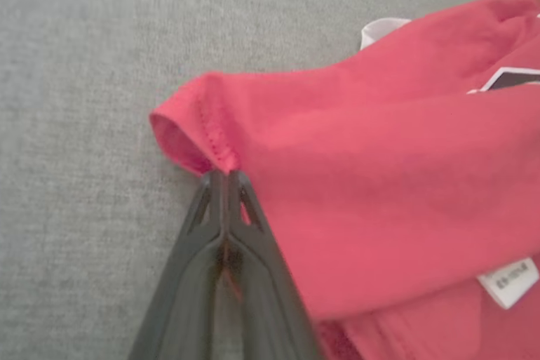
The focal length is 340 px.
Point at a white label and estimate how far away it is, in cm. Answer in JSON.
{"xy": [508, 282], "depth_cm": 11.6}
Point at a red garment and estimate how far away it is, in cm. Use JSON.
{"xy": [439, 154], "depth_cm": 11.2}
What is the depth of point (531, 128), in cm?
11.9
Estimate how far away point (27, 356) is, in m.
0.083
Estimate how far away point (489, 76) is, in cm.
16.1
